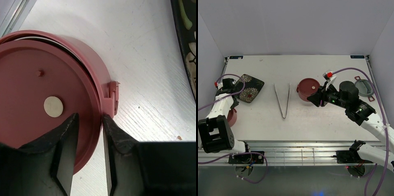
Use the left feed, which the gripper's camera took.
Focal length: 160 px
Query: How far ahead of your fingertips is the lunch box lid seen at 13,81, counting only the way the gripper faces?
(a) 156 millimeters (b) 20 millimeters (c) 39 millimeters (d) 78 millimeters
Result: c
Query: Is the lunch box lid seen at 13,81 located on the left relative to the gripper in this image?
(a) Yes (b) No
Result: a
